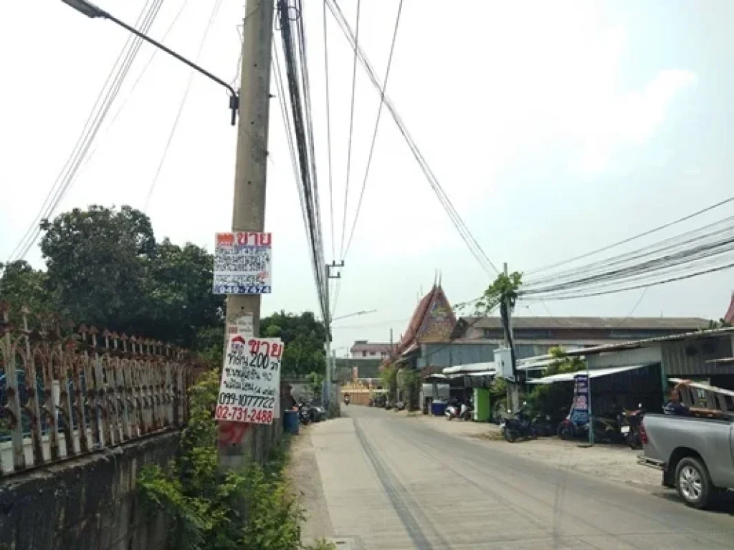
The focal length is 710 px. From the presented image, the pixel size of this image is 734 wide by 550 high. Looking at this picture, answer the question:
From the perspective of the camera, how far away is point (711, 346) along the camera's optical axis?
19.6 meters

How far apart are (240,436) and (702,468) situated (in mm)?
7477

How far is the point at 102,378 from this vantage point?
5285 mm

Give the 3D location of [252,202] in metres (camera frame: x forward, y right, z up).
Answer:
(6.26, -1.01, 0.64)

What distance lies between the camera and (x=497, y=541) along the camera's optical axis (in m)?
8.21

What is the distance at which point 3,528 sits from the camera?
324 centimetres

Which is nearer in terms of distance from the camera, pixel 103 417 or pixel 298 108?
pixel 103 417

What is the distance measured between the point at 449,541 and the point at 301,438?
19.3 metres

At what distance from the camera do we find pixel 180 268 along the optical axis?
23812 millimetres

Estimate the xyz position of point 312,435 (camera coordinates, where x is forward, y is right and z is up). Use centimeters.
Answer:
(2891, -220, -654)

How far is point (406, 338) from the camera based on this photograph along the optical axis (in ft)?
247

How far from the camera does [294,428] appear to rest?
96.1ft

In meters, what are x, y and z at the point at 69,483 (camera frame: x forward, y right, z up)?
(4.07, -1.70, -1.19)

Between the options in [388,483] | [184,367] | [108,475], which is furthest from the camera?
[388,483]

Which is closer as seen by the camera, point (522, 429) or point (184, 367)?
point (184, 367)

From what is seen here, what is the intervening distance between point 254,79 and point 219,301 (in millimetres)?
19444

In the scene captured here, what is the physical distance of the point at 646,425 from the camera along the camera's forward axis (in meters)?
11.8

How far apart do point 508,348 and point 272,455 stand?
13233mm

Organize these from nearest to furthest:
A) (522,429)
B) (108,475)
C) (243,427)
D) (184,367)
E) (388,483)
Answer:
(108,475)
(243,427)
(184,367)
(388,483)
(522,429)

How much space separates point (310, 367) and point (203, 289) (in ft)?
106

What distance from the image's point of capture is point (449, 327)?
65062 millimetres

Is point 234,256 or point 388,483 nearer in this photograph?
point 234,256

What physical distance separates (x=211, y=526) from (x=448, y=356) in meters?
51.9
